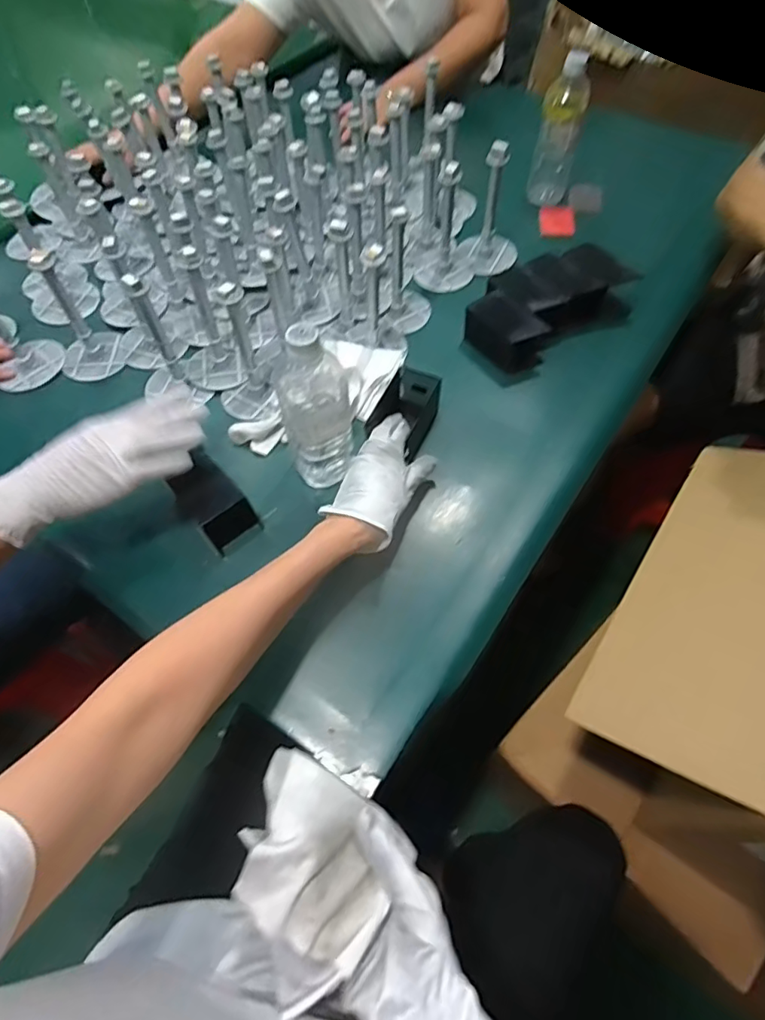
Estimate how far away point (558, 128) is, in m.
0.797
